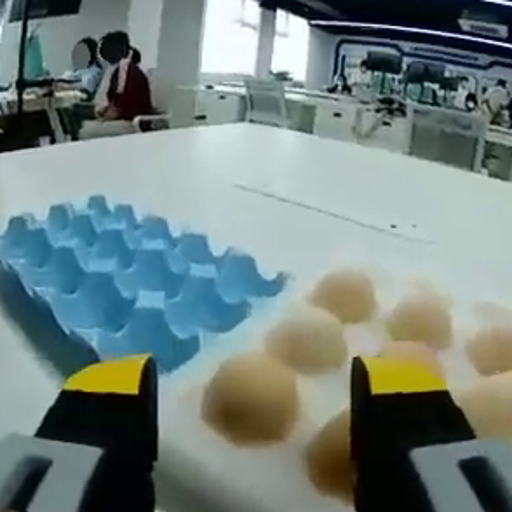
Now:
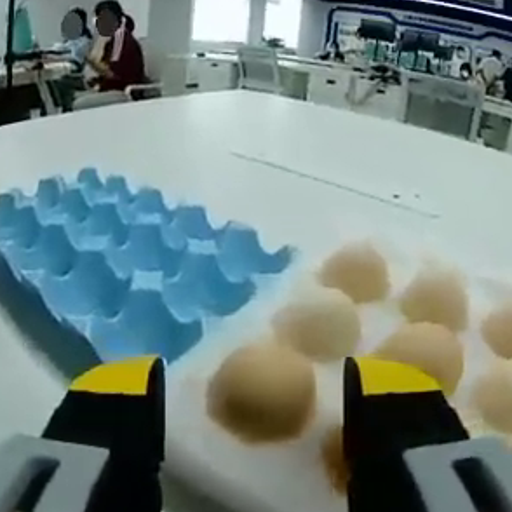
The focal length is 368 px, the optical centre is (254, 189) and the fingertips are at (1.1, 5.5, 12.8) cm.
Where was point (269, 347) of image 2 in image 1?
[259, 359]
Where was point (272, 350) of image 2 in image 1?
[262, 362]
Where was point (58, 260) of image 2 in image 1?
[67, 279]
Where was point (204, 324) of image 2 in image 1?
[201, 340]
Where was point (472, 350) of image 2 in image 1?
[454, 368]
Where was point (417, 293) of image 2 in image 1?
[403, 314]
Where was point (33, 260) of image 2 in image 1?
[45, 278]
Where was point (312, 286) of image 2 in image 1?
[303, 307]
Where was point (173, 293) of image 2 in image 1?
[174, 312]
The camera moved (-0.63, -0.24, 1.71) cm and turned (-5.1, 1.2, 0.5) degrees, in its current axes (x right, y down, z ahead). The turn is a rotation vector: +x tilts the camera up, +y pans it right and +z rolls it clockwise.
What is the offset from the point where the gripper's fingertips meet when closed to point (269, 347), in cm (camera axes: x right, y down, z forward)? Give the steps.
Match in image 1: (259, 359)
Lens distortion: too large to triangulate
Depth by eye: about 13.5 cm
Right of the camera: about 0.6 cm
Down from the camera: about 6.2 cm
From the fingertips = (right, down, depth) - fingertips = (0.6, 6.2, 13.5) - (1.1, 5.5, 12.8) = (-0.5, 0.7, 0.7) cm
Is that point where the fingertips would close? maybe
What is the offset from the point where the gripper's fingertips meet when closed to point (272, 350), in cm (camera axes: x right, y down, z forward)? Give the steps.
Match in image 1: (262, 362)
Lens distortion: too large to triangulate
Depth by eye: about 13.3 cm
Right of the camera: about 0.7 cm
Down from the camera: about 6.3 cm
From the fingertips = (right, down, depth) - fingertips = (0.7, 6.3, 13.3) - (1.1, 5.5, 12.8) = (-0.4, 0.8, 0.5) cm
Is that point where the fingertips would close? maybe
